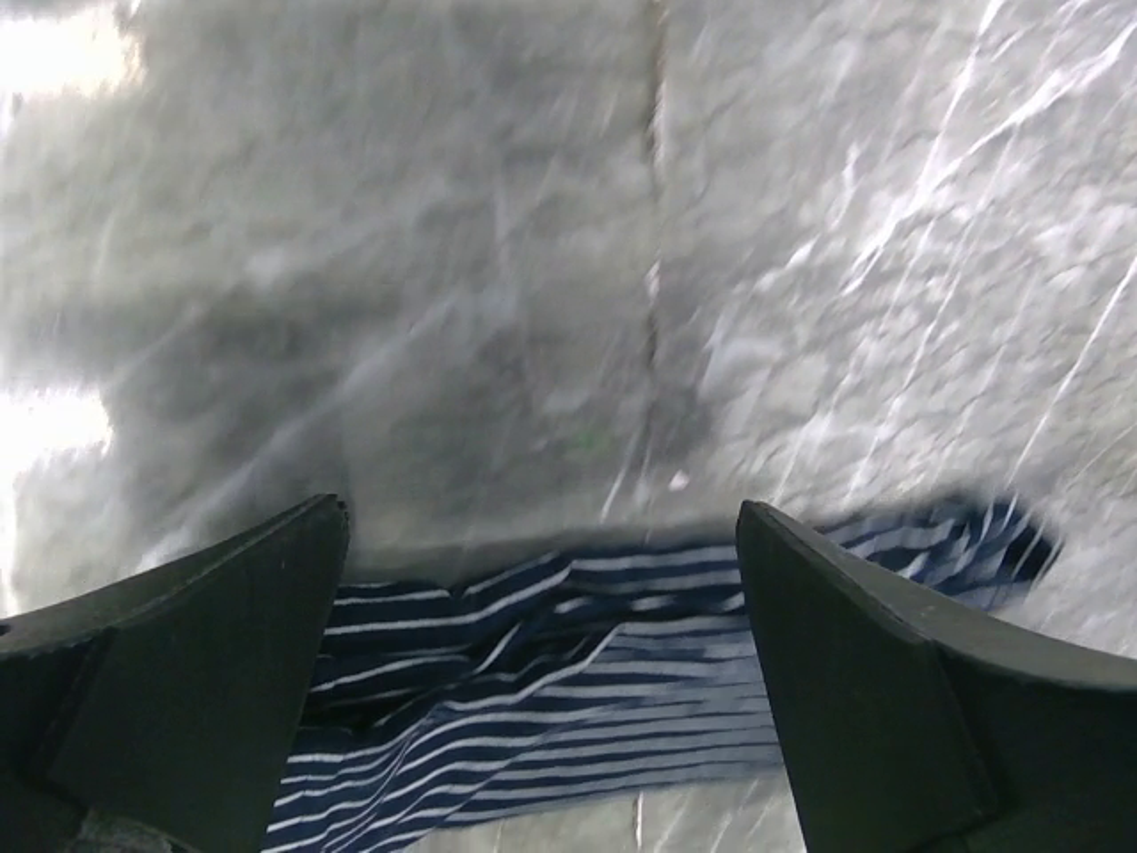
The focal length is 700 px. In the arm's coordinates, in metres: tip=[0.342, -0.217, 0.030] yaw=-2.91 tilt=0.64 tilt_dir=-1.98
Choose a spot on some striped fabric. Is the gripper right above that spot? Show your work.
Striped fabric: at (562, 679)
Going straight down, the gripper lands at: (508, 476)
Offset right in the picture ≈ 0.013 m
Offset up in the picture ≈ -0.065 m
Picture right, in the arm's axes = (cos(yaw), sin(yaw)) = (cos(-2.91), sin(-2.91)) = (-0.973, -0.230)
Picture up, in the arm's axes = (-sin(yaw), cos(yaw)) = (0.230, -0.973)
Move = offset right · picture right + offset up · picture up = 0.013 · (-0.973, -0.230) + (-0.065) · (0.230, -0.973) = (-0.028, 0.060) m
Goal = tip + move = (0.342, -0.217) + (-0.028, 0.060) = (0.314, -0.157) m
Length of the move = √((-0.028)² + 0.060²) = 0.066 m
Lined up (within 0.02 m)? 0.066 ≥ 0.02, so no
